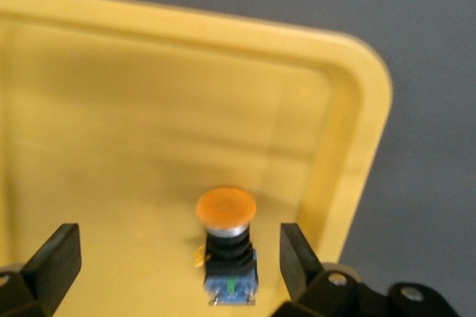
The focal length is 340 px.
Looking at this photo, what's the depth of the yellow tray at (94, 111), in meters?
Roughly 0.229 meters.

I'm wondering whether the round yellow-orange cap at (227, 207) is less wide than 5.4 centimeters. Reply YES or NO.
YES

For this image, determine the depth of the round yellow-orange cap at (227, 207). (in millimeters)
Looks like 216 millimeters.

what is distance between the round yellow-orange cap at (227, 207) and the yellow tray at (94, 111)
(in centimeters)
I get 10.8 centimeters.

